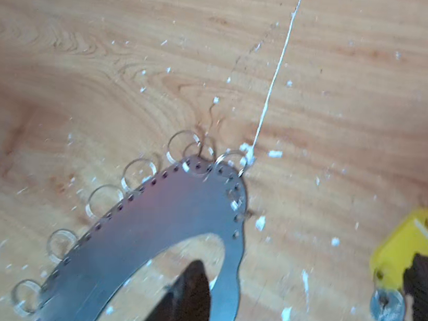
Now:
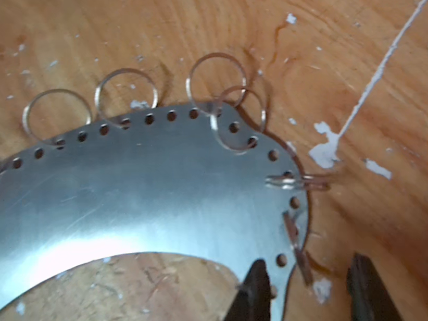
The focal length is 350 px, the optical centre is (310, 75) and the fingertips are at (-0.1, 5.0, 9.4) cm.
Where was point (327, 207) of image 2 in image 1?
[254, 183]
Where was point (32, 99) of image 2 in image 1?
[87, 202]
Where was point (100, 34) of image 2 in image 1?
[115, 152]
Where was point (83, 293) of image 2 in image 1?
[142, 285]
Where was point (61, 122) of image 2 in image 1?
[106, 206]
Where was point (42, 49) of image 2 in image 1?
[85, 175]
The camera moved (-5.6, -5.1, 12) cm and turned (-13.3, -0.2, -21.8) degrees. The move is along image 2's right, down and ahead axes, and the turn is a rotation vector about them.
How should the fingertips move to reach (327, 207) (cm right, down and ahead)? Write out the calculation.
Same point in image 1: (254, 183)
Lens distortion: small
Without the rotation = (254, 183) rotated by (13.3, 0.2, 21.8) degrees = (237, 74)
Shift in y = 74 - 207 = -133 px
Pixels from centre = 74 - 75 = -1 px
Depth = (focal length * move down - pixels from centre * move ahead) / shift = (350 * (-5.1) - (-1) * 12) / (-133) = (-1785 - (-12)) / (-133) = -1773 / (-133) = 13.3 cm
Right of the camera: about 0.7 cm
Down from the camera: about 4.7 cm
Offset = (right, down, depth) - fingertips = (0.7, 4.7, 13.3) - (-0.1, 5.0, 9.4) = (0.8, -0.3, 3.9) cm
Is that point where the fingertips would close? no
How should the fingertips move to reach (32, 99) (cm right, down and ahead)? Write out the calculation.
Same point in image 1: (87, 202)
Lens distortion: small, but non-square pixels can throw off triangulation
Depth: about 15.3 cm
Right of the camera = (x - centre x) * depth / focal length = (32 - 310) * 15.3 / 350 = -12.2 cm
Down from the camera = (y - centre y) * depth / focal length = (99 - 75) * 15.3 / 350 = 1.0 cm
Offset = (right, down, depth) - fingertips = (-12.2, 1.0, 15.3) - (-0.1, 5.0, 9.4) = (-12.1, -4.0, 5.9) cm
Is that point where the fingertips would close? no
